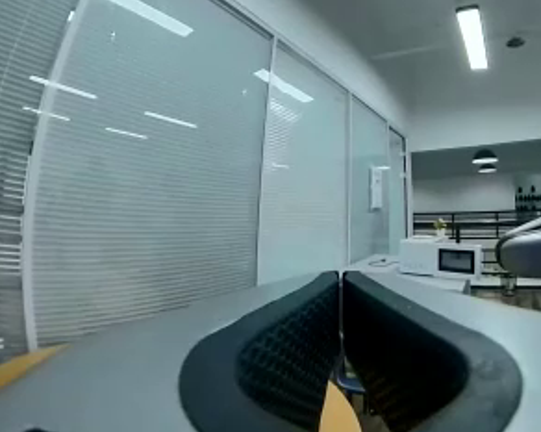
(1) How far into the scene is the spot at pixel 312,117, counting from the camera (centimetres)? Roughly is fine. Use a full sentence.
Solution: The distance between the lens and the spot at pixel 312,117 is 205 centimetres.
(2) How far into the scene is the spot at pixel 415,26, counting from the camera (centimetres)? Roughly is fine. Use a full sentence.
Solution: The distance between the lens and the spot at pixel 415,26 is 257 centimetres.
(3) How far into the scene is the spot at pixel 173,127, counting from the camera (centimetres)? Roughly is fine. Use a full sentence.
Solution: The distance between the lens and the spot at pixel 173,127 is 129 centimetres.
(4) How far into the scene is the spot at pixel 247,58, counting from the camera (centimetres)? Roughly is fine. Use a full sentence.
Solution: The distance between the lens and the spot at pixel 247,58 is 156 centimetres.
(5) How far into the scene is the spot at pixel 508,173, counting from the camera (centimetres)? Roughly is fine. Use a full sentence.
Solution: The distance between the lens and the spot at pixel 508,173 is 386 centimetres.
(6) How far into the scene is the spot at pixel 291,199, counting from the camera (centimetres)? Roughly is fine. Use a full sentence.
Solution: The distance between the lens and the spot at pixel 291,199 is 193 centimetres.
